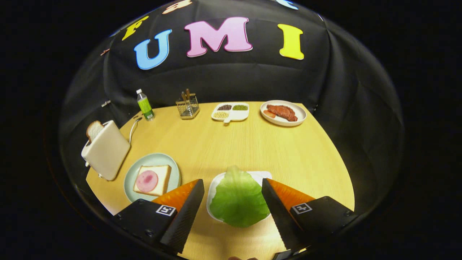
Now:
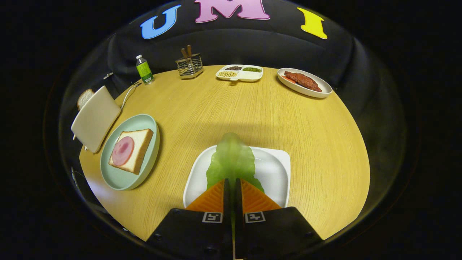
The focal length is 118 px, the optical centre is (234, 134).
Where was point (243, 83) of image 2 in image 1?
[234, 122]
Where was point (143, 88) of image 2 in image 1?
[147, 125]
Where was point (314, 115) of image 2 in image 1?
[291, 142]
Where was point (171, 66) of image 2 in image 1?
[169, 101]
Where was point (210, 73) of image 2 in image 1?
[206, 113]
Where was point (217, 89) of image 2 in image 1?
[214, 130]
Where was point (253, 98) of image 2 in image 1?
[243, 136]
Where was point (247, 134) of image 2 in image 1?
[242, 165]
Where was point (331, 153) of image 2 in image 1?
[306, 169]
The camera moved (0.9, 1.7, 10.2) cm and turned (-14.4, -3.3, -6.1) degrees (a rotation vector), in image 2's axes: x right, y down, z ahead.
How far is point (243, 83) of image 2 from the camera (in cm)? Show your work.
In image 1: (234, 122)
Lens distortion: too large to triangulate
Estimated depth ≈ 34.6 cm
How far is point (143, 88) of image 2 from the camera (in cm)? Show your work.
In image 1: (147, 125)
Lens distortion: too large to triangulate
Estimated depth ≈ 42.3 cm
